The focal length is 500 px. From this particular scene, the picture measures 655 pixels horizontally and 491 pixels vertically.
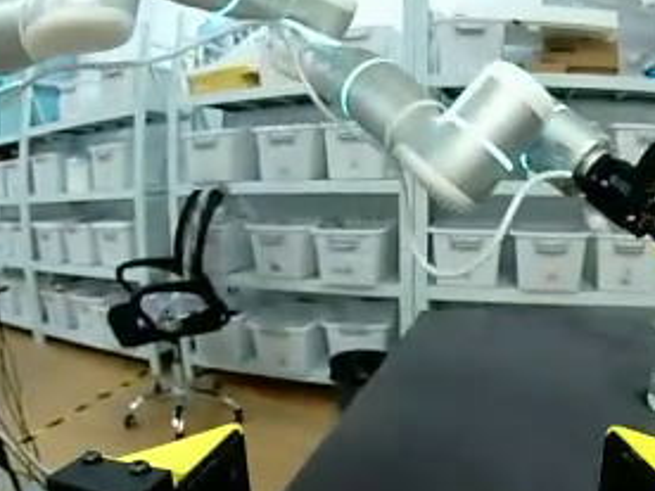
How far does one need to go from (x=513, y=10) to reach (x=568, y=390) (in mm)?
1743

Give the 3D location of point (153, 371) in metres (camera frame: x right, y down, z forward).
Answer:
(-0.948, 0.648, 2.503)

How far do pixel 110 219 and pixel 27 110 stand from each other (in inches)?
39.05

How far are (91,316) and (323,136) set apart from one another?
176.2 cm

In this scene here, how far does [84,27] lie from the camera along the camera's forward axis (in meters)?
0.450

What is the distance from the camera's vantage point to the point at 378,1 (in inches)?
93.83

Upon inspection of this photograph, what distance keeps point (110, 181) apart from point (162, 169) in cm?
31.3

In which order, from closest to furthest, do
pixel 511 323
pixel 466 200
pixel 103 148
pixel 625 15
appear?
1. pixel 466 200
2. pixel 511 323
3. pixel 625 15
4. pixel 103 148

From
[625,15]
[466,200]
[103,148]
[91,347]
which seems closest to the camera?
[466,200]

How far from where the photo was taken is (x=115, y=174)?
2.522 m

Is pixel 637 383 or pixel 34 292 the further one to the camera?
pixel 34 292

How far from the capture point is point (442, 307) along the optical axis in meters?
2.062

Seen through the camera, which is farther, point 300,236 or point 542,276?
point 300,236

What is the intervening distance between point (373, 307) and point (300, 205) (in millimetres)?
621

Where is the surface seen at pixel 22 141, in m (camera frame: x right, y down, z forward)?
(-2.063, -0.680, 2.839)

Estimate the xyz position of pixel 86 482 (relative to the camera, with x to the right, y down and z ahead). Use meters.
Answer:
(-0.043, 0.039, 0.072)

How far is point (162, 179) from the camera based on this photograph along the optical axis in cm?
256.4

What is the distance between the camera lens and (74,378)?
96.31 inches

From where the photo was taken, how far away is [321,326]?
2194mm

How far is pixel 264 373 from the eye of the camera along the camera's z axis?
2.258m

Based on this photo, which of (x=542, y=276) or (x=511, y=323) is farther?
(x=542, y=276)

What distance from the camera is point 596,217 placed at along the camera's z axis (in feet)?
5.371

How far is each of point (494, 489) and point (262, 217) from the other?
2360 mm
